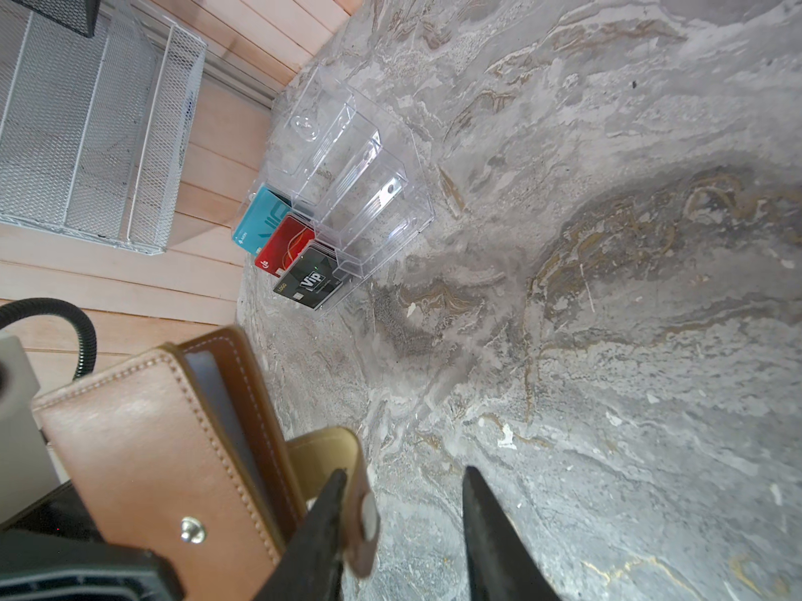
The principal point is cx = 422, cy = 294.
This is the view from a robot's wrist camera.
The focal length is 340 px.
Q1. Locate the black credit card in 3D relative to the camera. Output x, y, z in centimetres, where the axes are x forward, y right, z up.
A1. (36.2, -10.2, 1.1)

